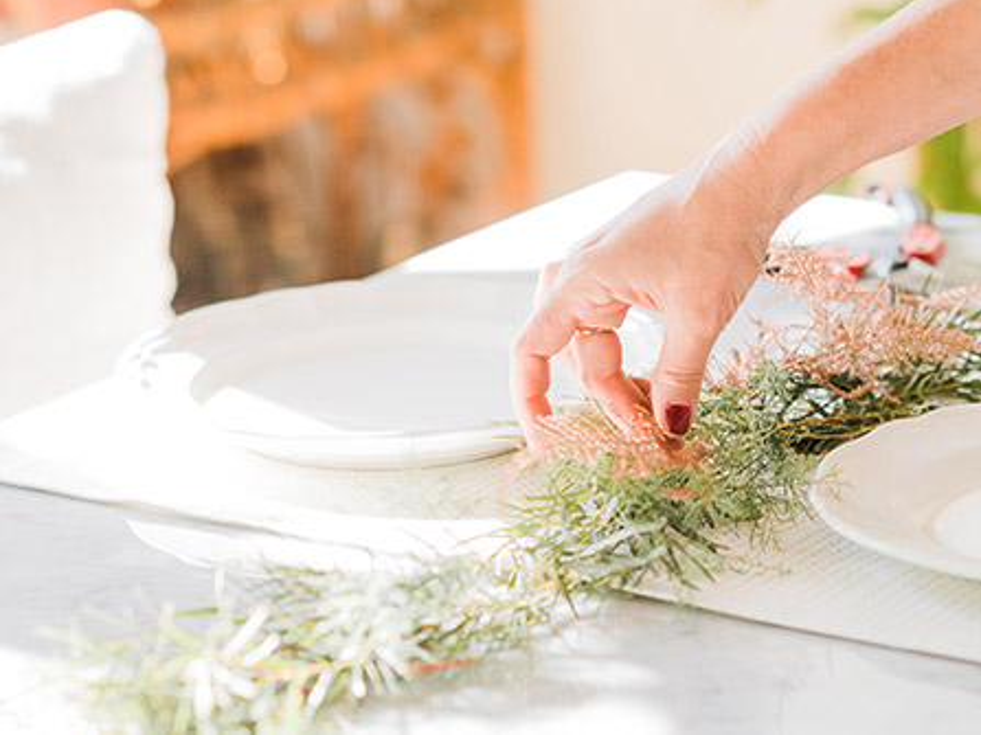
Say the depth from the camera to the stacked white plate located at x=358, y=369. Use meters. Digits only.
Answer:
1.62
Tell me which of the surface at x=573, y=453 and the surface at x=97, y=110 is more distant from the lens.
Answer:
surface at x=97, y=110
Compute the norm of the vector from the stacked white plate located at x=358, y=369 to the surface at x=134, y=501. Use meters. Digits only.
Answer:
0.20
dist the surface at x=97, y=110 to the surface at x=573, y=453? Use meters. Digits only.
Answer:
0.64
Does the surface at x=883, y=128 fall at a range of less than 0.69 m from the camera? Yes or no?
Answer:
no
